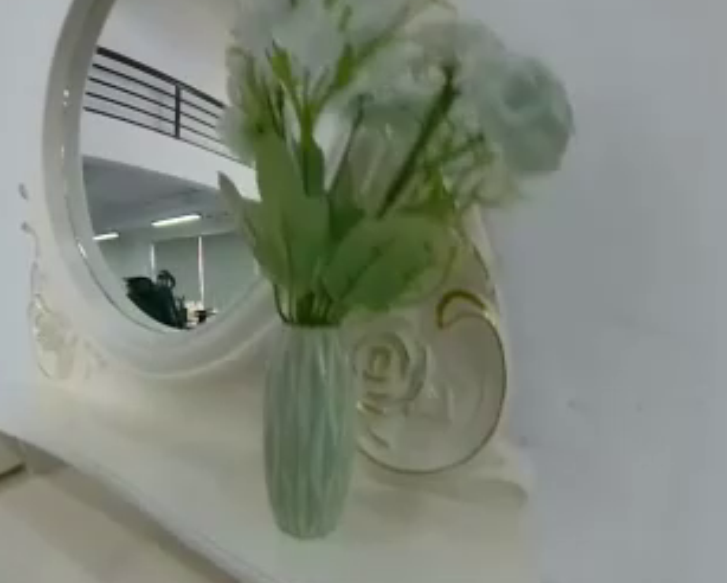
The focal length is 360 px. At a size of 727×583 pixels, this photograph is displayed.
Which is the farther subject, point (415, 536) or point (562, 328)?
point (562, 328)

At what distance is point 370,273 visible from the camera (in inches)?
6.56

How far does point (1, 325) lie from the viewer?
519 millimetres

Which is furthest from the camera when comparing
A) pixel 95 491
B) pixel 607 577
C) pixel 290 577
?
pixel 95 491

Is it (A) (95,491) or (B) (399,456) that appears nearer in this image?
(B) (399,456)

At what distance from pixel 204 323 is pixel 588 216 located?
30.7cm

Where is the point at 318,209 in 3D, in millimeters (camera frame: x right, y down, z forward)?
(-19, -36, 159)

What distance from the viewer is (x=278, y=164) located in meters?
0.16

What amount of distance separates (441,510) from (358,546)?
0.241 feet

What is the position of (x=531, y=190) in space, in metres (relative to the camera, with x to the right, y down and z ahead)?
(0.114, -0.072, 0.250)

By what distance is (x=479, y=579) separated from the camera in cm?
15.5

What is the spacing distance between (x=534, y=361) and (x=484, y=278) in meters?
0.07

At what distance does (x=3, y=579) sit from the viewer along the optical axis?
0.14m

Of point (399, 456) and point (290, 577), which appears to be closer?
point (290, 577)

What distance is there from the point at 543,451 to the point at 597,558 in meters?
0.11

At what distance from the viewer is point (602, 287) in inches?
9.23

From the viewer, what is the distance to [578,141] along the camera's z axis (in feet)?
0.78

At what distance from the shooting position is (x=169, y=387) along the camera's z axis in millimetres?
326

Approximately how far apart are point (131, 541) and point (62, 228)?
40.7 centimetres

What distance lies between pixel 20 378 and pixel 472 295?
29.31 inches

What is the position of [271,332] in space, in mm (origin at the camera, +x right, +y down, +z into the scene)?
(-70, 30, 268)

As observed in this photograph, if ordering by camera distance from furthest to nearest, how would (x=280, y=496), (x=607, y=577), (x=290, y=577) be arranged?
(x=607, y=577) → (x=280, y=496) → (x=290, y=577)

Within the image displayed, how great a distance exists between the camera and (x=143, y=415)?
1.100 feet
